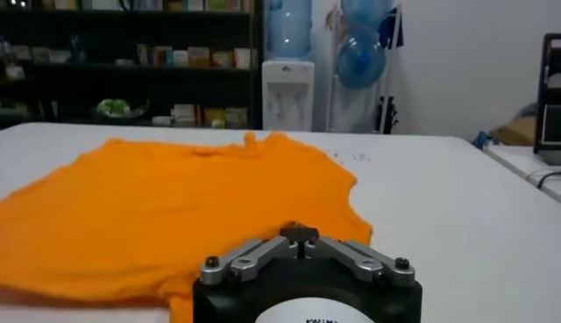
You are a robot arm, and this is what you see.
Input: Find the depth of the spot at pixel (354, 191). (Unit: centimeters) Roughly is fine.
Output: 48 centimeters
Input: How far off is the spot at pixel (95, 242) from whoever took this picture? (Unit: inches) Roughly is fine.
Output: 14 inches
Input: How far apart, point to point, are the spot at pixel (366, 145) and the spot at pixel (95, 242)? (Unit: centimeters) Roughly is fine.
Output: 56 centimeters
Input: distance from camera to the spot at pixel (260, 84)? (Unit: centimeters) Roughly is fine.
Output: 195 centimeters
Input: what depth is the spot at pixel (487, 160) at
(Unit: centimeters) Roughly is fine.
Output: 61 centimeters
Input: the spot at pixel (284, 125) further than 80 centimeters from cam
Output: yes
